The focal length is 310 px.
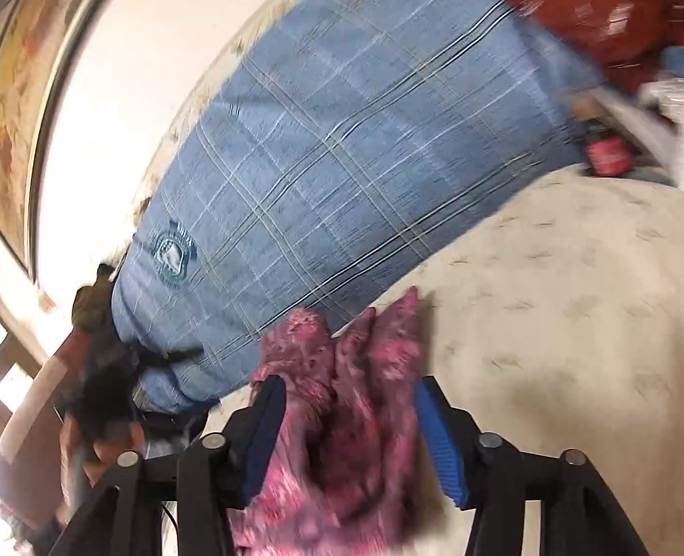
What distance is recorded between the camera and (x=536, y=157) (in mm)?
268

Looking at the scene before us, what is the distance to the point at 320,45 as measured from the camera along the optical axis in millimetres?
322

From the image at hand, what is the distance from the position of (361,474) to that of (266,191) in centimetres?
37.3

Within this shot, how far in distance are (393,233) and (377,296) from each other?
0.09 meters

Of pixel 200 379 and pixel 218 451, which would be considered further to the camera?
pixel 200 379

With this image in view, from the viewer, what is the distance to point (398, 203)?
1.137 feet

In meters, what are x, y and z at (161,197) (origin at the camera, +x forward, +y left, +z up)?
(0.520, 0.358, 0.165)

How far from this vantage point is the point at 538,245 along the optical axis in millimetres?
228

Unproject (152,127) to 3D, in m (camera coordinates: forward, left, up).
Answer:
(0.661, 0.528, 0.431)

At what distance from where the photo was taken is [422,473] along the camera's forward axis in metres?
0.16

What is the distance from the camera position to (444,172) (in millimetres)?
314

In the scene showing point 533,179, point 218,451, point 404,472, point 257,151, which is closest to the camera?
point 218,451

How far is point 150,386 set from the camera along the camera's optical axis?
71.3cm

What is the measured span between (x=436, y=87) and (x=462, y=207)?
142 millimetres

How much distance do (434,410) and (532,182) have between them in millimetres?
299

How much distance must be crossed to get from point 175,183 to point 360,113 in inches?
14.52

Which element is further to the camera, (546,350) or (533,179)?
(533,179)

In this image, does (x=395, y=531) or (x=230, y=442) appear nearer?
(x=230, y=442)

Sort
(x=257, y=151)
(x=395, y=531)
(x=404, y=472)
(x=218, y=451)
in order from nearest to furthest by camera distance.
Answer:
(x=218, y=451) < (x=395, y=531) < (x=404, y=472) < (x=257, y=151)

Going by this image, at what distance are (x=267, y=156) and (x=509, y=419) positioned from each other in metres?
0.41

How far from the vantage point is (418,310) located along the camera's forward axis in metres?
0.31

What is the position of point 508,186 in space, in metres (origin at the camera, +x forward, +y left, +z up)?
(0.293, -0.183, 0.104)

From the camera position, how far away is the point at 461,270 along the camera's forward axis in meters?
0.30
